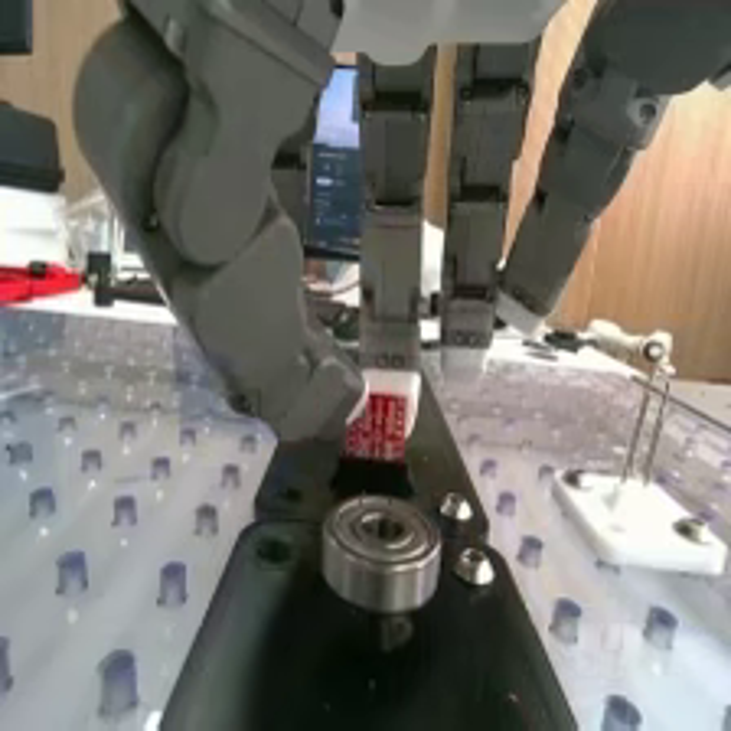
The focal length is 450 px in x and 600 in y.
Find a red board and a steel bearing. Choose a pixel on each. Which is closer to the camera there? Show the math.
Red board: pixel (376, 429), depth ≈ 14.9 cm
Steel bearing: pixel (380, 556), depth ≈ 8.4 cm
Depths: 8.4 < 14.9
Closer to the camera: steel bearing
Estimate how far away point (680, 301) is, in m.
2.672
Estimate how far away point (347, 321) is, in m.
0.711
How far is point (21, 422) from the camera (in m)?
0.179
